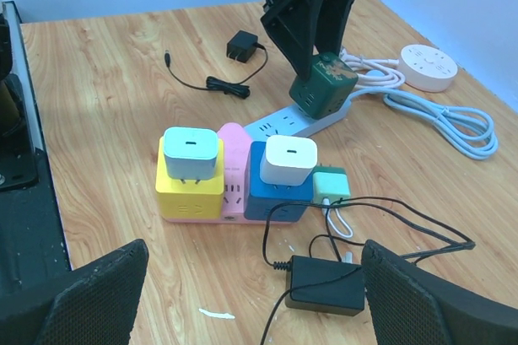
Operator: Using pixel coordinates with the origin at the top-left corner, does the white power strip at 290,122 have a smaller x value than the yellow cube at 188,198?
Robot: no
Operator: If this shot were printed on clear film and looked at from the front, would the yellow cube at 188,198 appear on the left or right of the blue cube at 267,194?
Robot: left
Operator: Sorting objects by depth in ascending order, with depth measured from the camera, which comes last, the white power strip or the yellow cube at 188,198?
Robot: the white power strip
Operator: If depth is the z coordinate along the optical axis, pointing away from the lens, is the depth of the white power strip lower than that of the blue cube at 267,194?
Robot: no
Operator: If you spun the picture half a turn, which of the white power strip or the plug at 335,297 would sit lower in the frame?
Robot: the white power strip
